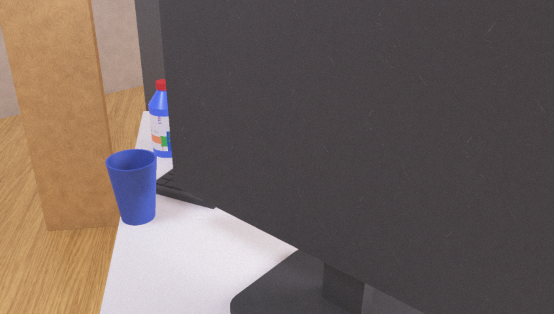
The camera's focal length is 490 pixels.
The z-distance from the camera to the cup at (134, 184) is 71 centimetres.
In camera coordinates, pixel (126, 204) has a depth of 72 centimetres.
The z-distance from the camera to pixel (281, 21) is 49 centimetres.
Between pixel (98, 167) and pixel (189, 120), the one that comes first in depth is pixel (189, 120).
